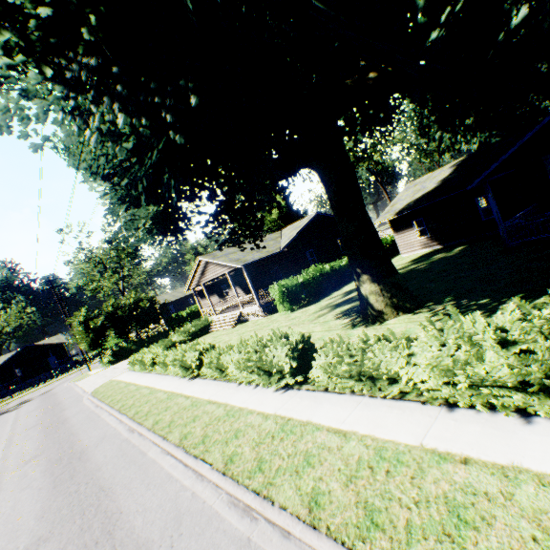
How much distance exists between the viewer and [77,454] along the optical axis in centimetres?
1134

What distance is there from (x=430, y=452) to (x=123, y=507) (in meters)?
6.63

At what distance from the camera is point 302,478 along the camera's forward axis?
17.3 feet

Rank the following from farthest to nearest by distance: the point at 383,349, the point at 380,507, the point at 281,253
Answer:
the point at 281,253 → the point at 383,349 → the point at 380,507

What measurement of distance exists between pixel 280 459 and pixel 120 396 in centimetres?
1435

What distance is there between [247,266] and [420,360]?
26.7 m

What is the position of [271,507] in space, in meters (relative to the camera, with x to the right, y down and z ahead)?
(-0.05, 3.78, 4.93)

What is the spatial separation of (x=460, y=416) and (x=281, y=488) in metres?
3.34

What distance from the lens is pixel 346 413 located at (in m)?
6.64

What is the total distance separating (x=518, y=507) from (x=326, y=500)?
248cm

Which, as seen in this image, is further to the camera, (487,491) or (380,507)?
(380,507)

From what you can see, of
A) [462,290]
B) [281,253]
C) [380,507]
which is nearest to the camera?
[380,507]

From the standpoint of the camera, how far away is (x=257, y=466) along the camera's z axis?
20.1ft

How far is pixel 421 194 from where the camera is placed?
2385 centimetres

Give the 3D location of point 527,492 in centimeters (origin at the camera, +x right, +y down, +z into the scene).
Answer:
(301, 259, 353)

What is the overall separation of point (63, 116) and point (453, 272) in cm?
1587

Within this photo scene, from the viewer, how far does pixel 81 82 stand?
7535 mm

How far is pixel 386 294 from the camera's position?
38.6 ft

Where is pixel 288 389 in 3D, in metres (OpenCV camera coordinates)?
(0.42, 3.43, 9.11)

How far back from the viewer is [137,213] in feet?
38.7

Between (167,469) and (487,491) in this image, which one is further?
(167,469)

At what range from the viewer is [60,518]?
7503 mm

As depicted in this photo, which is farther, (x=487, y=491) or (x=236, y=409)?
(x=236, y=409)
